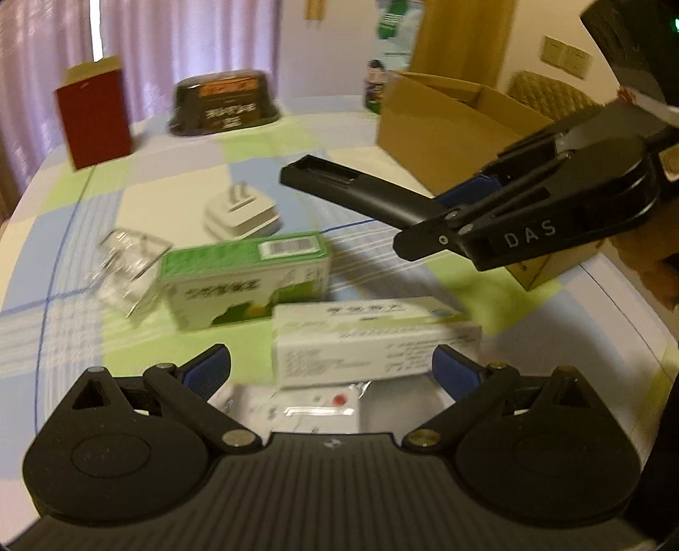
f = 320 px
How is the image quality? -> The photo is bright but somewhat soft, with the small print on the packages hard to read.
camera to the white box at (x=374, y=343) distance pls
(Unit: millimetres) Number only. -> 156
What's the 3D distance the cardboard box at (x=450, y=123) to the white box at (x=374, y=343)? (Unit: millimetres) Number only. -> 284
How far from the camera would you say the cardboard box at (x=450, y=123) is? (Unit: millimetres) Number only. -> 317
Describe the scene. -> Small packages, a white plug adapter and several boxes are spread over a cloth-covered table. A black gripper marked DAS reaches in from the right, and another black gripper's jaws are at the bottom. Pale purple curtains and a cabinet are in the background.
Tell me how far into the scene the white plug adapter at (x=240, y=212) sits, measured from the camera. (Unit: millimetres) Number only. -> 275
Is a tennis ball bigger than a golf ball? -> Yes, a tennis ball is bigger than a golf ball.
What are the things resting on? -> They are on a table covered with a checked cloth in pale blue, green and cream.
